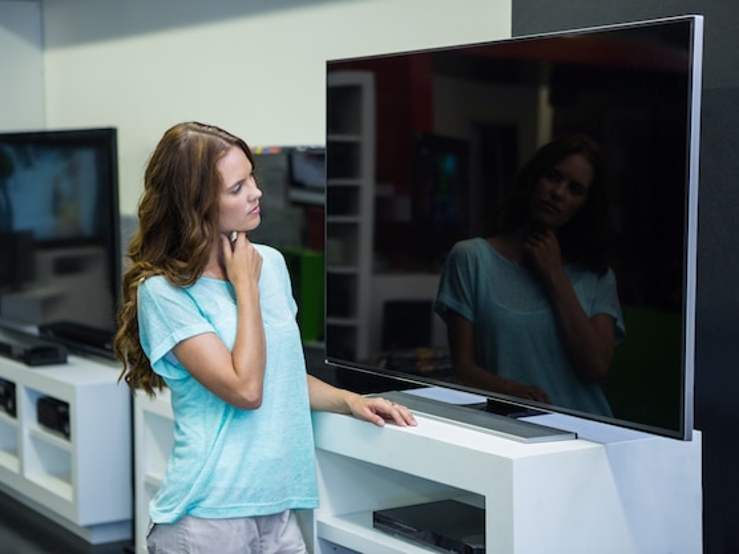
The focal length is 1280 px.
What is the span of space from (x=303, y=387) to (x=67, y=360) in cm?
243

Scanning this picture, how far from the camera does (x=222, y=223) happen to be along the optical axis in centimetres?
243

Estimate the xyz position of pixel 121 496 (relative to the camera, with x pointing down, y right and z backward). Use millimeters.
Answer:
(754, -852, -4407)

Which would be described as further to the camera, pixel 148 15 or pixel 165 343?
pixel 148 15

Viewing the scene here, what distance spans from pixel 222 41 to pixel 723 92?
224cm

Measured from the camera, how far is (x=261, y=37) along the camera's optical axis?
4308 mm

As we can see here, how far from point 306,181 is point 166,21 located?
1322mm

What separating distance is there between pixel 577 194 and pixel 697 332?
536mm

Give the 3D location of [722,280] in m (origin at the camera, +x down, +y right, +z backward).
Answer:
(0.01, 0.75, -2.72)

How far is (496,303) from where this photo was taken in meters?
2.65

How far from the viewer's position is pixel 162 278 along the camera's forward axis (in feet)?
7.78

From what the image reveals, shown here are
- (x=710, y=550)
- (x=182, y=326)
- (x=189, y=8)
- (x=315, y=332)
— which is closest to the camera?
(x=182, y=326)

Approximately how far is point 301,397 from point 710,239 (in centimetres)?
94

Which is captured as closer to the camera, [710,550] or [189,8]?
[710,550]

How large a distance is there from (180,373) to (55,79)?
349cm

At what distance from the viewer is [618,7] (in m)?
2.89

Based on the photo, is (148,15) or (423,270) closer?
(423,270)

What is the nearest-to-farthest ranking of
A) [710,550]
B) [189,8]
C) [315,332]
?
[710,550], [315,332], [189,8]

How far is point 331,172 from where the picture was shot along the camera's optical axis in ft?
10.2

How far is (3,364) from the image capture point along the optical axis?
483 cm

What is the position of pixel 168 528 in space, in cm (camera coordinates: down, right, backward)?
(47, -38, -241)

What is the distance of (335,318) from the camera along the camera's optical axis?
3138 millimetres

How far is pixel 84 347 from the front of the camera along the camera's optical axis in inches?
190
